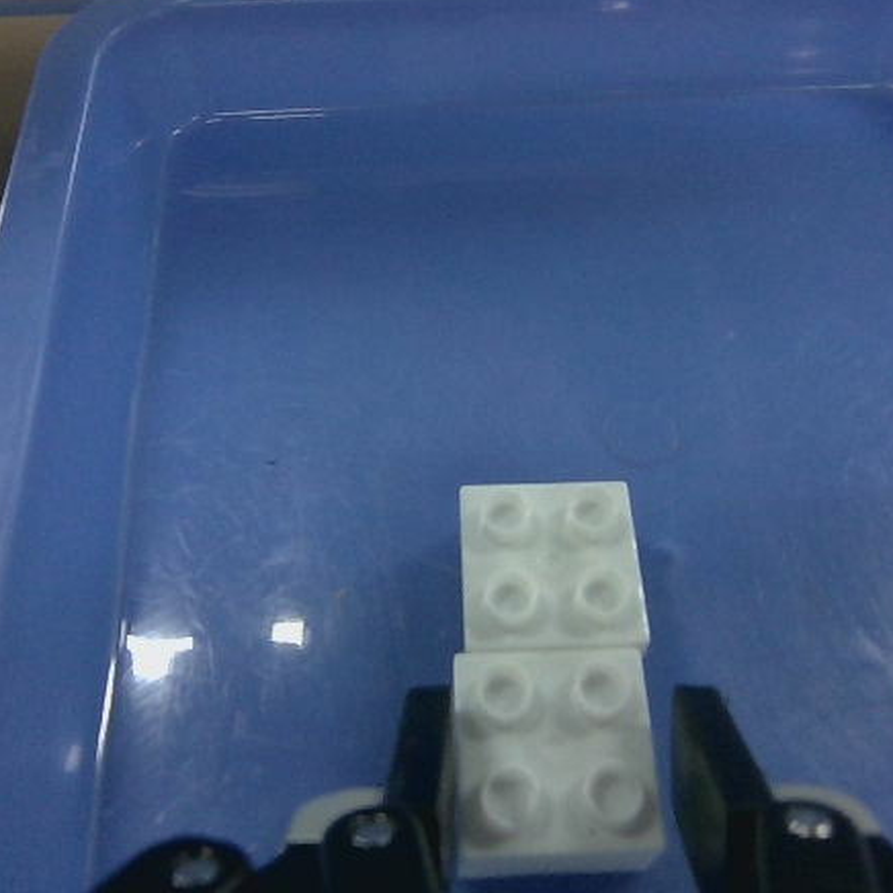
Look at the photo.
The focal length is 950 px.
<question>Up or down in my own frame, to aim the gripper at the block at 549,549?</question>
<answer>up</answer>
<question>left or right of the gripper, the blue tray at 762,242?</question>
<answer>right</answer>
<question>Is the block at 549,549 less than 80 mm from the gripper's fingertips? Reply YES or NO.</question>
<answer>YES</answer>
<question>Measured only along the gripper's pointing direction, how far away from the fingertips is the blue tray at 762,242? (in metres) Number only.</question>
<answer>0.099</answer>
